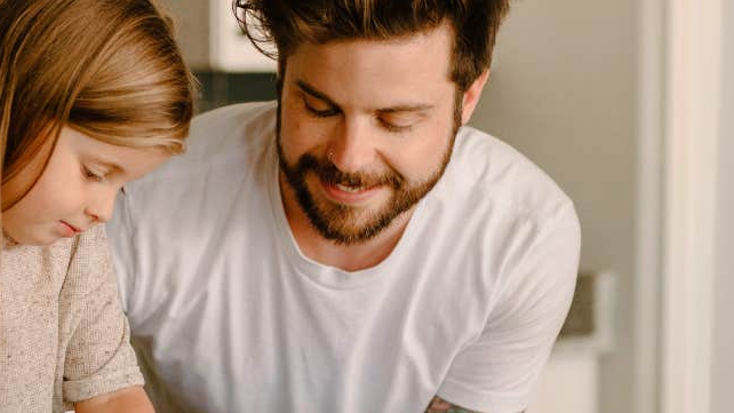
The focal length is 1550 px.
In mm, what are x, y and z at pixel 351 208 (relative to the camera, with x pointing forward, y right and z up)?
(1748, -17, -3)

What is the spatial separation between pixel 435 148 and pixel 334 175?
0.13 meters

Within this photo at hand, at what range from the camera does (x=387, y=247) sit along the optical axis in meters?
1.89

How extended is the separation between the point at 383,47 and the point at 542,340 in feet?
1.55

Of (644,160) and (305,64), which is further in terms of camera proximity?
(644,160)

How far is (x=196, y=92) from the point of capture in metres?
1.57

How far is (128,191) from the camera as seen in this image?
1875 millimetres

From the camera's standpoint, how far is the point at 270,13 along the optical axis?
175 cm

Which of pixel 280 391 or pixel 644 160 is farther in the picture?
pixel 644 160

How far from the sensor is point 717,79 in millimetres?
3156

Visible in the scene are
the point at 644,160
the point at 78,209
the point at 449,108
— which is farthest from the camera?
the point at 644,160

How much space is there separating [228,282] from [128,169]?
422 mm

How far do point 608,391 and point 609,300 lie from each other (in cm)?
19

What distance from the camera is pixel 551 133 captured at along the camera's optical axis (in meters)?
3.40

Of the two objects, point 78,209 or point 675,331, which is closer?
point 78,209

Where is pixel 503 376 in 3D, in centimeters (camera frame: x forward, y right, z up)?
(189, 17, -21)

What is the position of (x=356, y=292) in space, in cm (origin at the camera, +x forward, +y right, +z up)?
(186, -1, -10)

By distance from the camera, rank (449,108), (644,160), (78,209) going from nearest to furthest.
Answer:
(78,209) → (449,108) → (644,160)

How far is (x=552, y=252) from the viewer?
1.91 metres

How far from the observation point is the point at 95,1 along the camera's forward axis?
58.7 inches

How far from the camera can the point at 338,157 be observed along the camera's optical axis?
168cm

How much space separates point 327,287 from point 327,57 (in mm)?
323

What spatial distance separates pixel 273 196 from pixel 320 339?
0.18 metres
